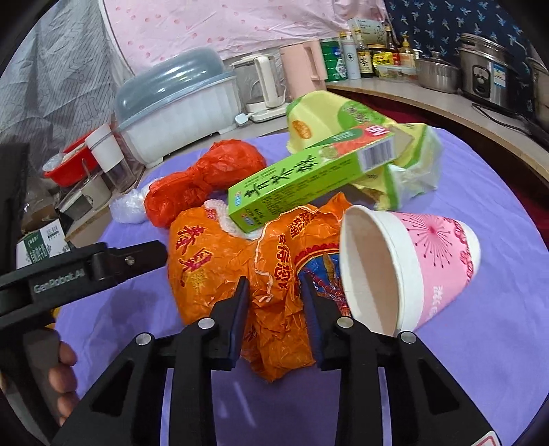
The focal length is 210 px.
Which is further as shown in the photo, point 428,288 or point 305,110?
point 305,110

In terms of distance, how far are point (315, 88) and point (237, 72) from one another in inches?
10.50

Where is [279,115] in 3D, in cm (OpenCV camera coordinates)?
(1.1, -35.0, 57.8)

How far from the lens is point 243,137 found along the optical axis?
0.523m

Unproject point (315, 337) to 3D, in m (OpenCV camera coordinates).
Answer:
(0.015, 0.040, 0.073)

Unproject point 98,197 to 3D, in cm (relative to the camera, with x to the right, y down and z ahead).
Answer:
(-53.3, -10.0, 47.0)

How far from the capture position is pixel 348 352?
2.41 inches

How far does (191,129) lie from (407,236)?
0.625m

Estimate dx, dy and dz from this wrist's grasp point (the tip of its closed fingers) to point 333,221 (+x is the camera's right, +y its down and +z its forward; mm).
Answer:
(39, -43, 17)

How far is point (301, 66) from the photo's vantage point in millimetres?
546

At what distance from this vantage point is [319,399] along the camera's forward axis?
0.306ft

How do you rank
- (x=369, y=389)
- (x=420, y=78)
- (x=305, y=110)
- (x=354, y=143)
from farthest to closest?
(x=420, y=78) → (x=305, y=110) → (x=354, y=143) → (x=369, y=389)

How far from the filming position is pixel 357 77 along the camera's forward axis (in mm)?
681

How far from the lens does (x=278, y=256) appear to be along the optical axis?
11.9 cm

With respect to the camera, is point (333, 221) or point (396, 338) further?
point (333, 221)

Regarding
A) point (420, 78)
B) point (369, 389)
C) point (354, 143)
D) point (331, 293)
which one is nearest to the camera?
point (369, 389)

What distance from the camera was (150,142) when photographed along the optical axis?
0.505m

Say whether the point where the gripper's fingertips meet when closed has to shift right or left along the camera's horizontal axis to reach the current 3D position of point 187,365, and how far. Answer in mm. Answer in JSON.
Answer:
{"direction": "left", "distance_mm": 29}

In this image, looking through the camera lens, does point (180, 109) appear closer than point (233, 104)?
Yes

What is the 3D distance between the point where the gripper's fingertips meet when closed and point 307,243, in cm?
3.4

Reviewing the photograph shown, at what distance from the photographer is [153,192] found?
0.204 metres

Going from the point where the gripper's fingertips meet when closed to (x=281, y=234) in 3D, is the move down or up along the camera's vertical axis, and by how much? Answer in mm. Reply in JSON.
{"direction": "up", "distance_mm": 34}

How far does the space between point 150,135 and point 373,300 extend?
648 mm

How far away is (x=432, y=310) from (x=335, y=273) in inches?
2.57

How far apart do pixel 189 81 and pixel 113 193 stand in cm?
42.2

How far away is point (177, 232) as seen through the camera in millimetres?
198

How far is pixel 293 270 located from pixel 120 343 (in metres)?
0.179
